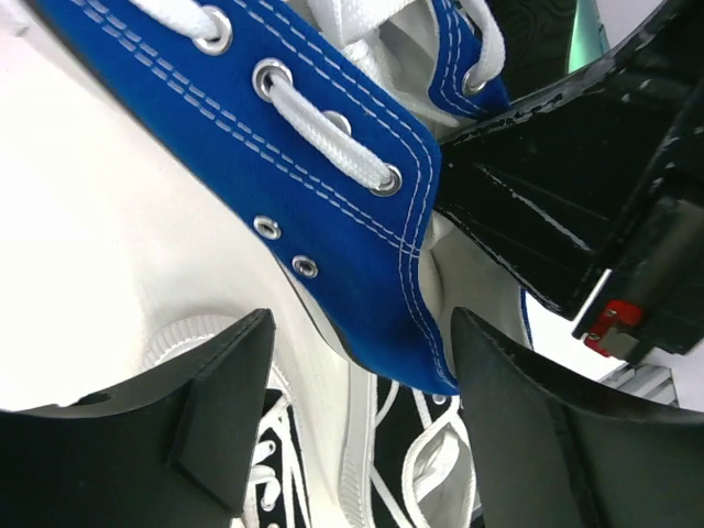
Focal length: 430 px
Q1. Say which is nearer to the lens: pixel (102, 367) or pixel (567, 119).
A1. Pixel (567, 119).

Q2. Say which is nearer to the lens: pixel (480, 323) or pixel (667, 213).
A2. Pixel (667, 213).

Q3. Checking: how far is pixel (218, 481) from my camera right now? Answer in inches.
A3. 3.7 in.

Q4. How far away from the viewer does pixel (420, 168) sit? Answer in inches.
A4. 4.1 in.

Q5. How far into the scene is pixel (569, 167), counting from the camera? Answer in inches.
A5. 4.4 in.

